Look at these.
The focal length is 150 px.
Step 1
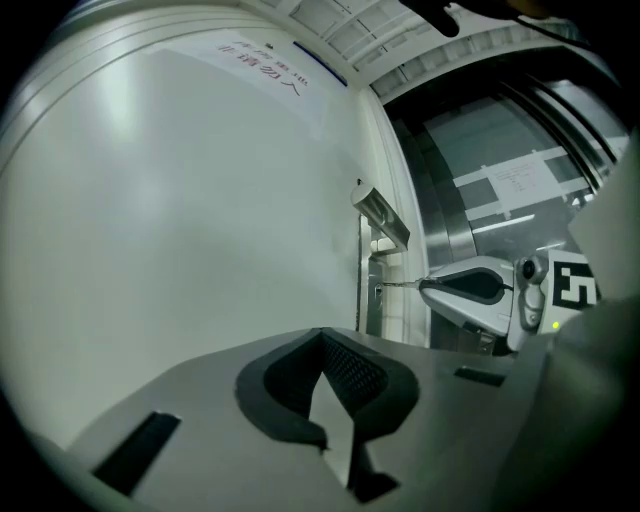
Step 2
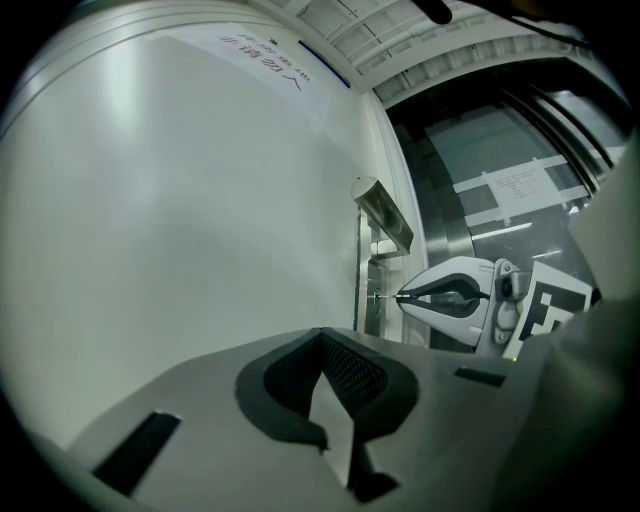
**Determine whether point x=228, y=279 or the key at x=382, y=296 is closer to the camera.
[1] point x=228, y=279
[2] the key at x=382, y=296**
[1] point x=228, y=279

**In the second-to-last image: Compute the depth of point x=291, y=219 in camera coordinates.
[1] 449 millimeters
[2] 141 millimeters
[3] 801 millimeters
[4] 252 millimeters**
[2] 141 millimeters

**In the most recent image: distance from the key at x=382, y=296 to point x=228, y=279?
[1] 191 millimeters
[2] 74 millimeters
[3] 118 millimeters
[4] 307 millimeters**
[1] 191 millimeters

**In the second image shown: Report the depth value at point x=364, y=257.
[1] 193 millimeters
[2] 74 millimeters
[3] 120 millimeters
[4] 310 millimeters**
[1] 193 millimeters

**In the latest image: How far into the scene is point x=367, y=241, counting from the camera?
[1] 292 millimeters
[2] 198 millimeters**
[2] 198 millimeters

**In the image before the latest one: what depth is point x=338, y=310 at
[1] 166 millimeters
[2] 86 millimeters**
[1] 166 millimeters

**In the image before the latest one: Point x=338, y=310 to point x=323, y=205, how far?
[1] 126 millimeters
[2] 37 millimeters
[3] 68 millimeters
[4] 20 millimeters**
[1] 126 millimeters

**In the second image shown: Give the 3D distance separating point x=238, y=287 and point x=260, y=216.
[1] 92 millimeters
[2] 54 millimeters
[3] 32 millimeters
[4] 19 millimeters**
[2] 54 millimeters

